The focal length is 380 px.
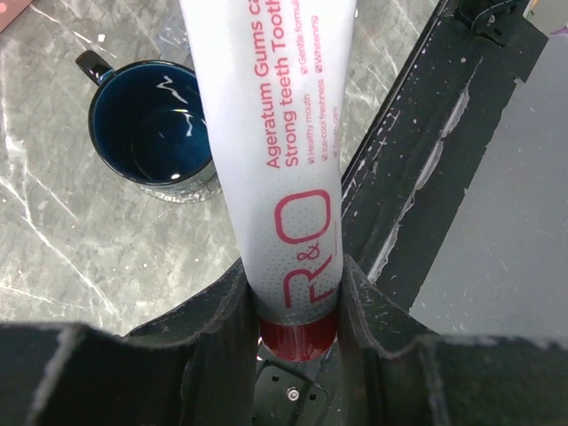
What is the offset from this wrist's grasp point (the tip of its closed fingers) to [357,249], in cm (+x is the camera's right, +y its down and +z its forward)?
(6.6, 1.8, 22.8)

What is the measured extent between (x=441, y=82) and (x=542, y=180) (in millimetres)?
160

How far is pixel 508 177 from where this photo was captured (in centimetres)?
40.1

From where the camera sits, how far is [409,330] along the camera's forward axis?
7.5cm

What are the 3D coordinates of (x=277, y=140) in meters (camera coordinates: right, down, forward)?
(-0.001, -0.016, 0.084)

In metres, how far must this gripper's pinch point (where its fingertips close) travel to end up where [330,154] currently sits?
0.07

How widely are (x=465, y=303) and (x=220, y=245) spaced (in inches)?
10.19

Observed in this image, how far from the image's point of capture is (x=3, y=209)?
34.2 cm

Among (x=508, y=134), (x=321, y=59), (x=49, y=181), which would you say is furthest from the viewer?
(x=508, y=134)

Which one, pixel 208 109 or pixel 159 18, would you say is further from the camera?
pixel 159 18

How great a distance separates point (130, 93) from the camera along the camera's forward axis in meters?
0.30

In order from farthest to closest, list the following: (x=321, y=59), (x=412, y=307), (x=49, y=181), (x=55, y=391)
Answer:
1. (x=412, y=307)
2. (x=49, y=181)
3. (x=321, y=59)
4. (x=55, y=391)

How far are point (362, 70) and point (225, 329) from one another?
369mm

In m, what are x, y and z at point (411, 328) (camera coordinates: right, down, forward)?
(0.026, 0.024, 0.076)

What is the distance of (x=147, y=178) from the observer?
0.34 meters

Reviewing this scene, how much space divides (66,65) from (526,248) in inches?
19.39

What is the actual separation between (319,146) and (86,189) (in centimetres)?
31.9

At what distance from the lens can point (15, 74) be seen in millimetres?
349

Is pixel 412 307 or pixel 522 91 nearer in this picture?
pixel 412 307

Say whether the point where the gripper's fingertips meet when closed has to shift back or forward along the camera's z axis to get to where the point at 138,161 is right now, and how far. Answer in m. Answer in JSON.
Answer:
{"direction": "forward", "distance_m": 0.189}

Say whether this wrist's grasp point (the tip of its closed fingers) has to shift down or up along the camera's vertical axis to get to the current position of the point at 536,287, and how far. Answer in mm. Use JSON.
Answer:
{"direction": "down", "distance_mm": 64}

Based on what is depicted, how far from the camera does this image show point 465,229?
39.1cm

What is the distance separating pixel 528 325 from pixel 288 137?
433 mm

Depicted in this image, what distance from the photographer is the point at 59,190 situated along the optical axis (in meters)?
0.35

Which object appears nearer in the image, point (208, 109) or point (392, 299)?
point (208, 109)

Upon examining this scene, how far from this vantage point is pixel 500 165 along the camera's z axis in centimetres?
40.0

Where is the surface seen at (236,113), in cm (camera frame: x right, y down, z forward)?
(-1.0, -2.1, 8.3)
